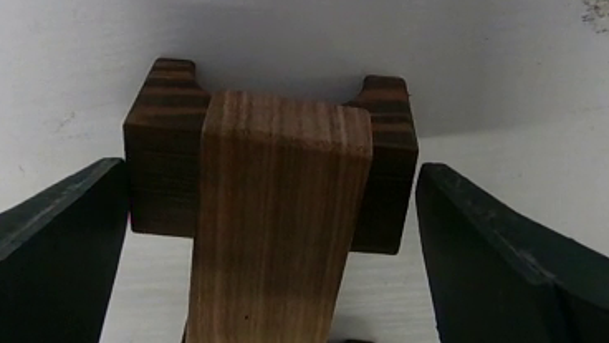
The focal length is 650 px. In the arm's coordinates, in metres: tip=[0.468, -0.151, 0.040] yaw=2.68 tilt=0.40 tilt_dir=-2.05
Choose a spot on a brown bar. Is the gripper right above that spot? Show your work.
Brown bar: at (278, 224)
Going straight down, the gripper lands at: (272, 175)
Error right in the image ≈ 0.002 m
Error up in the image ≈ 0.007 m, ignoring height (the point only appears below the landing spot because of the viewpoint)
Image right, in the arm's axes = (cos(yaw), sin(yaw)) = (cos(2.68), sin(2.68)) = (-0.895, 0.445)
Image up, in the arm's axes = (-sin(yaw), cos(yaw)) = (-0.445, -0.895)
Move = error right * image right + error up * image up = 0.002 * (-0.895, 0.445) + 0.007 * (-0.445, -0.895) = (-0.005, -0.005) m
Goal = tip + move = (0.468, -0.151) + (-0.005, -0.005) = (0.463, -0.156) m
Distance to move = sqrt((-0.005)^2 + (-0.005)^2) = 0.007 m
Lined up (within 0.02 m)? 0.007 < 0.02, so yes
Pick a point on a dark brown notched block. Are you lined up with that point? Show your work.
Dark brown notched block: at (167, 166)
Going straight down, the gripper lands at: (272, 175)
Error right in the image ≈ -0.021 m
Error up in the image ≈ 0.011 m
Image right, in the arm's axes = (cos(yaw), sin(yaw)) = (cos(2.68), sin(2.68)) = (-0.895, 0.445)
Image up, in the arm's axes = (-sin(yaw), cos(yaw)) = (-0.445, -0.895)
Move = error right * image right + error up * image up = -0.021 * (-0.895, 0.445) + 0.011 * (-0.445, -0.895) = (0.014, -0.019) m
Goal = tip + move = (0.468, -0.151) + (0.014, -0.019) = (0.482, -0.170) m
Distance to move = sqrt(0.014^2 + (-0.019)^2) = 0.024 m
Lined up (within 0.02 m)? 0.024 >= 0.02, so no
